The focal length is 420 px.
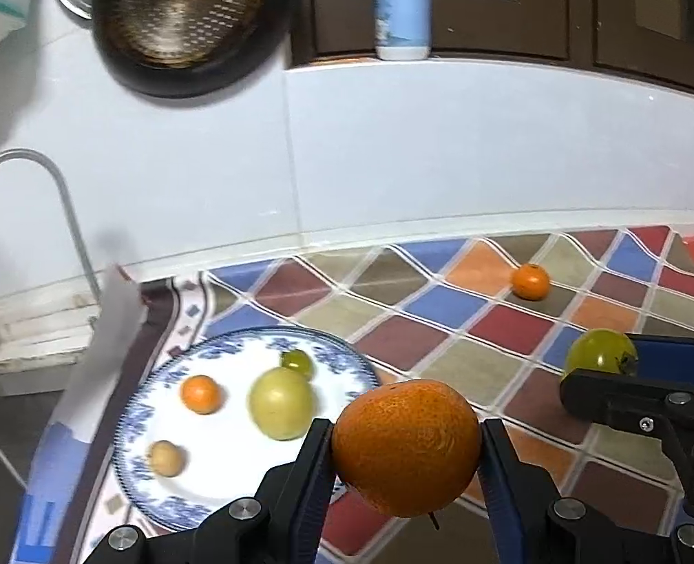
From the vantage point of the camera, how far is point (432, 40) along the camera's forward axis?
457 millimetres

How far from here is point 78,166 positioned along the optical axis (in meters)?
0.42

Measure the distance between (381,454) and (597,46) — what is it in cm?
63.0

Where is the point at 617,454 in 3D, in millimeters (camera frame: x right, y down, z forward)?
(186, 119, 233)

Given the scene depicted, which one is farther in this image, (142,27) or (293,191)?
(293,191)

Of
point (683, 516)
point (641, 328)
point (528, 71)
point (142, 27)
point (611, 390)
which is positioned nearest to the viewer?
point (611, 390)

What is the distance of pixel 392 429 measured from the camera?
90mm

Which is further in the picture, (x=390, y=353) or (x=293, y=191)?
(x=293, y=191)

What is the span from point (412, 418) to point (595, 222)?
0.53 meters

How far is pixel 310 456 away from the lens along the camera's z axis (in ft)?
0.30

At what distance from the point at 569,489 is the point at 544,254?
0.32 metres

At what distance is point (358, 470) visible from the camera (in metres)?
0.09

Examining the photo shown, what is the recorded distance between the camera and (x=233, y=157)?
1.445 ft

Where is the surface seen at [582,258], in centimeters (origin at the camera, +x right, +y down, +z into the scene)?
(29.5, -3.5, 47.5)

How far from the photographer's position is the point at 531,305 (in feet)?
1.36

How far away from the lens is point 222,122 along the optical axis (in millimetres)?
421

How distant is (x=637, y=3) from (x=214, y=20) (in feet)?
1.91

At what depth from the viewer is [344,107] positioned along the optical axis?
0.43 metres

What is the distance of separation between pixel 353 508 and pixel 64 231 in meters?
0.47

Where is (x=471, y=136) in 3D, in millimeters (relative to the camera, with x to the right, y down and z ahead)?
(138, -170, 451)

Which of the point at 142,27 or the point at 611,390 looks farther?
the point at 142,27

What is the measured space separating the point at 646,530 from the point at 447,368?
0.21 meters

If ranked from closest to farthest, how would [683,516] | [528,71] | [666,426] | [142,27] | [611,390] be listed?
[666,426] < [611,390] < [683,516] < [142,27] < [528,71]
